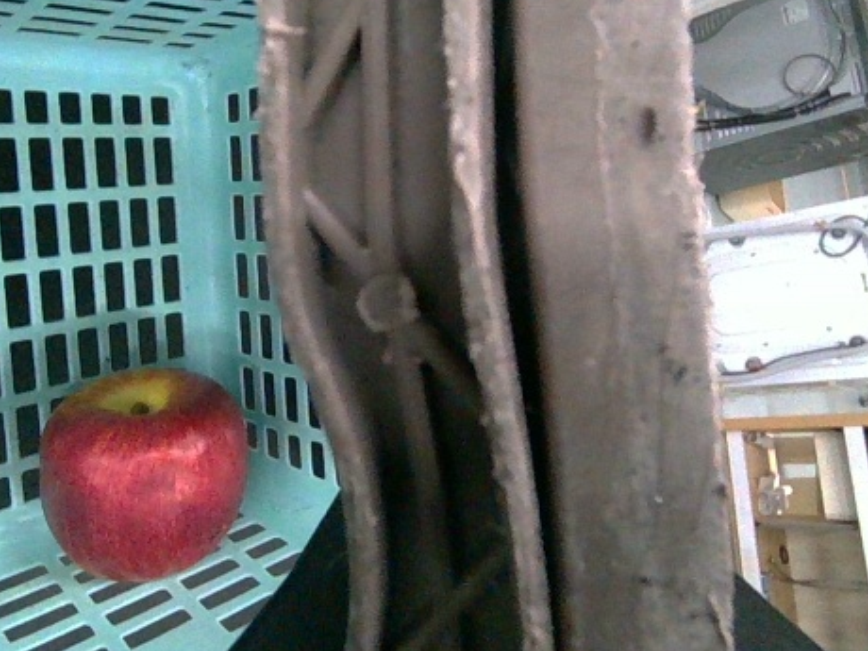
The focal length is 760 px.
<question>what depth is the red apple at</question>
<answer>268 mm.</answer>
<question>the red apple, width</question>
<answer>75 mm.</answer>
